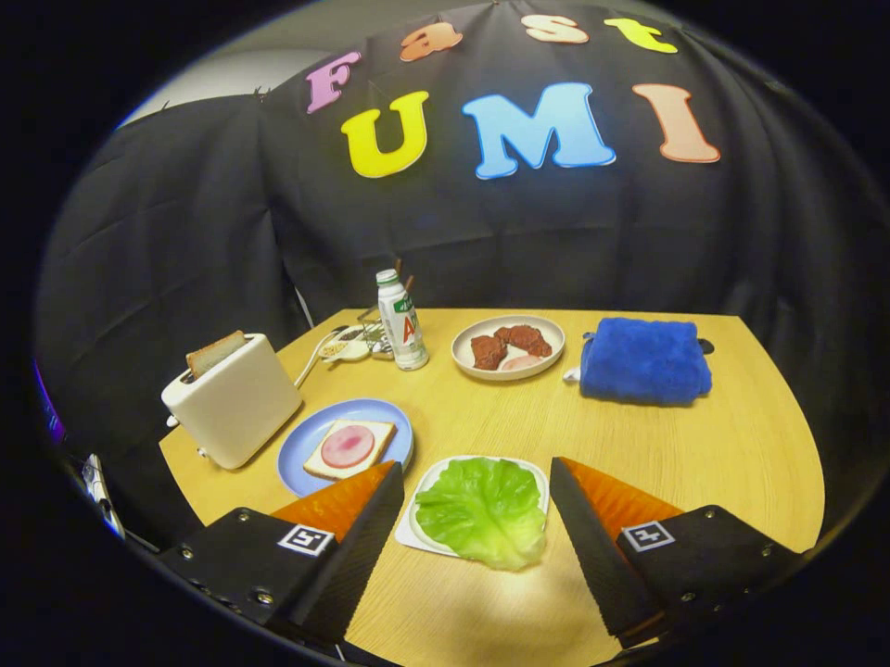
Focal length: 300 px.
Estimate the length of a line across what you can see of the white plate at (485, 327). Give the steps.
Physical size: about 20.4 cm
Edge pixels: (451, 347), (563, 347)
Size in the image = 563 - 451 = 112 px
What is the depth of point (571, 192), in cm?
59.2
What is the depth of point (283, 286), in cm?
100.6
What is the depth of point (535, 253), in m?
0.71
